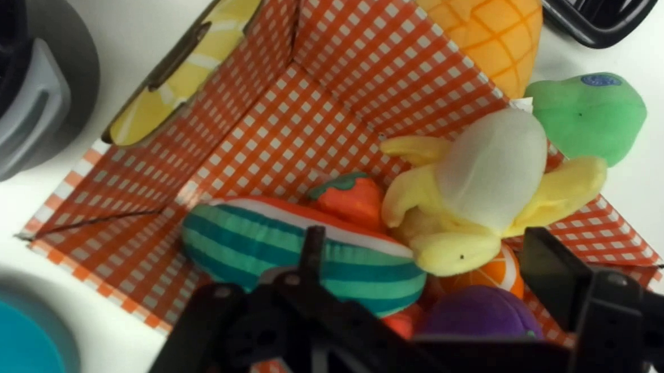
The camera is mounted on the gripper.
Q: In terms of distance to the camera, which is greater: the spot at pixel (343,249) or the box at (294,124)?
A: The farther one is the box at (294,124).
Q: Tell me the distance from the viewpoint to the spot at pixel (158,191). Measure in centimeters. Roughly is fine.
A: It's 22 centimeters away.
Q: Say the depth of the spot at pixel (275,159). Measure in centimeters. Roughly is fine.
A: The spot at pixel (275,159) sits about 26 centimeters away.
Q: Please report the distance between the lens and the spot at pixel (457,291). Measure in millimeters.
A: Depth: 222 millimeters.
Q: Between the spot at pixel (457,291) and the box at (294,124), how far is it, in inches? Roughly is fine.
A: That's roughly 5 inches.
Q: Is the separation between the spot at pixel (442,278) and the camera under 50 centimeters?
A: Yes
